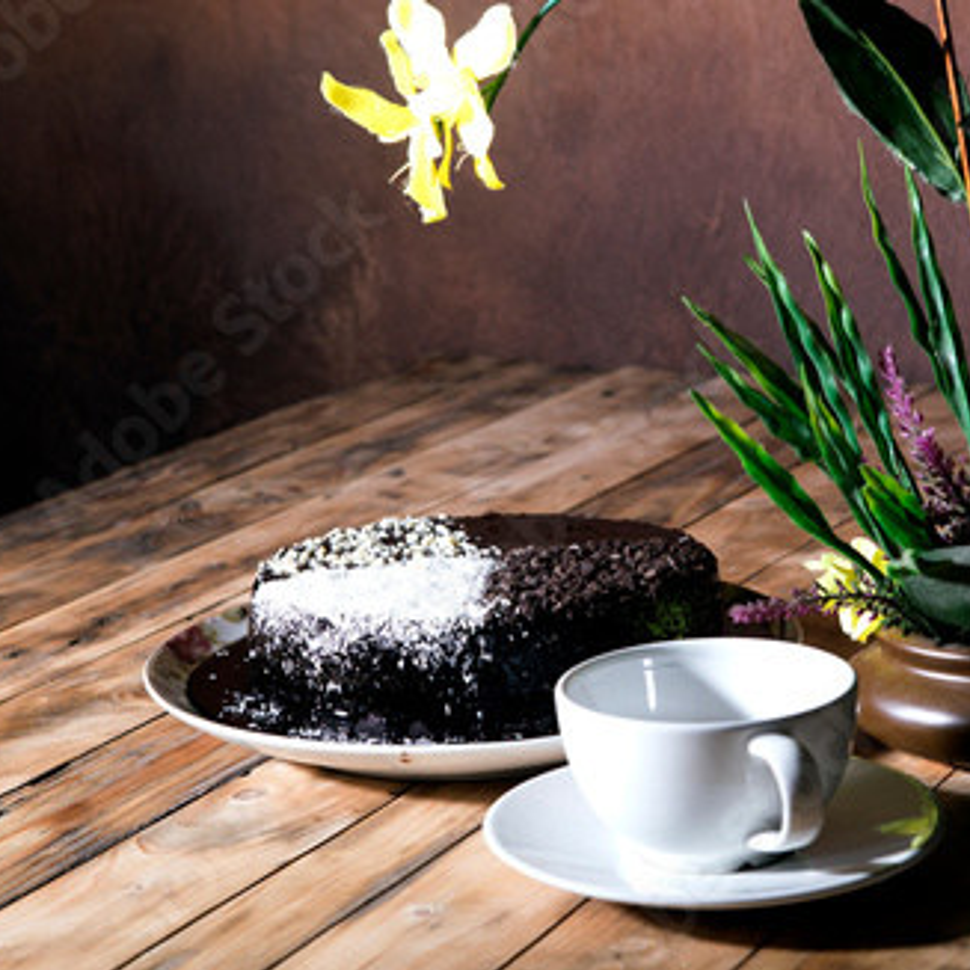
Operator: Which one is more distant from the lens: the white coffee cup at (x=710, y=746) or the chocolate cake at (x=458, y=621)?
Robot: The chocolate cake is deeper.
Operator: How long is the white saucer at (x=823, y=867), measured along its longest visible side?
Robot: Estimated 15.6 cm.
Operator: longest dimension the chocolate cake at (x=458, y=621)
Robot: 20.5 cm end to end.
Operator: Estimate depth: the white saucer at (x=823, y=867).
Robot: 96.2 cm from the camera.
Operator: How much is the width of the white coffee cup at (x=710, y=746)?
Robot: That'd be about 9.8 cm.
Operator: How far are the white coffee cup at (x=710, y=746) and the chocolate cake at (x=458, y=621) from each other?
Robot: Close to 19.9 cm.
